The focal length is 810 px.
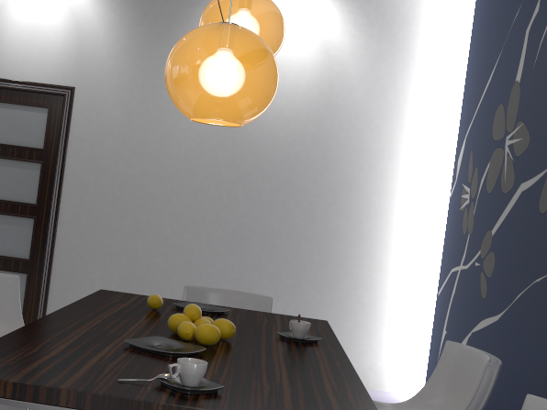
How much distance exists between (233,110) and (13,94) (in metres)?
4.49

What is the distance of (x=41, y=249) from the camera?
6.41m

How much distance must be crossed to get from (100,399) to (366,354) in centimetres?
467

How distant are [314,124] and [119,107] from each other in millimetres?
1545

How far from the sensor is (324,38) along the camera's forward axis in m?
6.43

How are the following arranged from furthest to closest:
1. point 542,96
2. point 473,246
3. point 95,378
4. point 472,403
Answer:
point 473,246
point 542,96
point 472,403
point 95,378

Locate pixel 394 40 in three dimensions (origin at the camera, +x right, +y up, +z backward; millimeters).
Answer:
(930, 1275, -6434)

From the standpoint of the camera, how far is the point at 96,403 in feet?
6.34

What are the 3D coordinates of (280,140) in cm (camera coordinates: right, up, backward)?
(5, 50, -642)

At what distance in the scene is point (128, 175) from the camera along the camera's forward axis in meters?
6.40

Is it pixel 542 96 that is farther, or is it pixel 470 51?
pixel 470 51

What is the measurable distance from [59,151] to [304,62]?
2066 mm

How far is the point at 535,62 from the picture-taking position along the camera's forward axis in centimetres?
450

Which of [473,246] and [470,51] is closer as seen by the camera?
[473,246]

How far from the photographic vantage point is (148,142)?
21.0 feet

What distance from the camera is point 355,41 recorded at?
6.43 m

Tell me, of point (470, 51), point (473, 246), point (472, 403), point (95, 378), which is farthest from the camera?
point (470, 51)

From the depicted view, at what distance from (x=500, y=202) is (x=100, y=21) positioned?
3.44 meters

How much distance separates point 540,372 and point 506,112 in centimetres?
173

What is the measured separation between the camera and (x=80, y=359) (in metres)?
2.29

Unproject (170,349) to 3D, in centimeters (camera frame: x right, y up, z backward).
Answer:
(-33, -46, -257)

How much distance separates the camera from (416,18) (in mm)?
6438

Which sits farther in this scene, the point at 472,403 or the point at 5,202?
the point at 5,202
